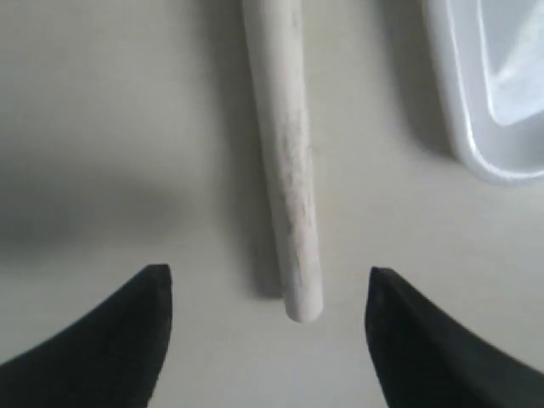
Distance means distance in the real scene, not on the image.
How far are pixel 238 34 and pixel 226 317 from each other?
0.347ft

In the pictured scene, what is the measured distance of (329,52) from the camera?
0.400ft

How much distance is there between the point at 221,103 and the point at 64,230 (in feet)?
0.21

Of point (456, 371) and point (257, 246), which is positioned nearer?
point (456, 371)

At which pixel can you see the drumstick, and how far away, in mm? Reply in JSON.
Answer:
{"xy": [286, 170], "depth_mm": 138}

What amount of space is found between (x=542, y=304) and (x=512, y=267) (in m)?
0.04

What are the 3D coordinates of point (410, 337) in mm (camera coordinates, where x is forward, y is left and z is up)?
(90, -30, -32)

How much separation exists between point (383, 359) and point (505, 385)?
4.2 centimetres

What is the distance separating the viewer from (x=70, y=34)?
0.11 meters

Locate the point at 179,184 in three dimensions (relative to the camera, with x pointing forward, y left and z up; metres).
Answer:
(0.133, 0.029, 0.000)

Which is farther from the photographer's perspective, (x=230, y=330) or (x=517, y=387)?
(x=230, y=330)

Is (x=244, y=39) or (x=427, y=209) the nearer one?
(x=244, y=39)

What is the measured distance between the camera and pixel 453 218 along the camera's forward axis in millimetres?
163

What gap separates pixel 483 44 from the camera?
0.13 m

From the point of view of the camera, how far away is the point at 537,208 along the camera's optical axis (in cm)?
16.9

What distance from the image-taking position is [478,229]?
16.8 centimetres

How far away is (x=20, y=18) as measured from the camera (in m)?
0.10

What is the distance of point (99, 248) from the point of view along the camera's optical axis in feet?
0.46
